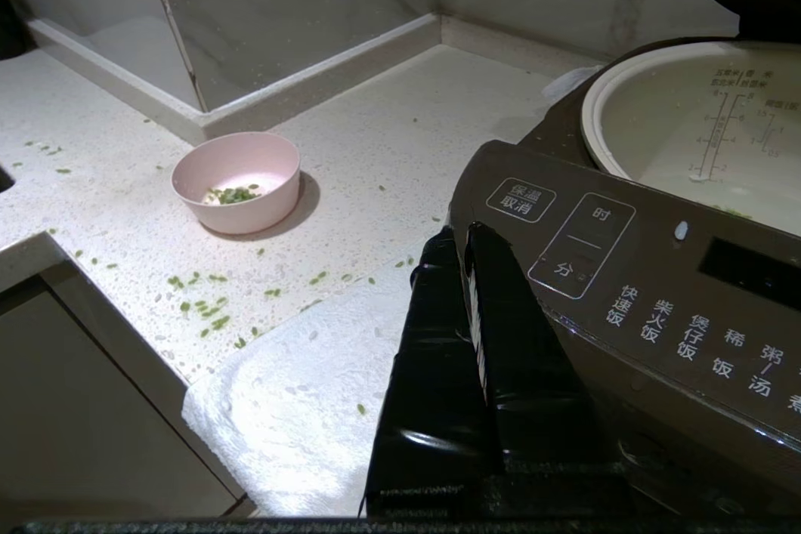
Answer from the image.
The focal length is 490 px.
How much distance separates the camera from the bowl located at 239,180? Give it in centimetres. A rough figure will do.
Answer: 50 centimetres.
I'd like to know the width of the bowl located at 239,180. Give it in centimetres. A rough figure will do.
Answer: 12 centimetres.
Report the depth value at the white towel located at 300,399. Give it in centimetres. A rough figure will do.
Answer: 33 centimetres.
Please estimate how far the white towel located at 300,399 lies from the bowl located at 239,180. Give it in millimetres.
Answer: 273 millimetres.
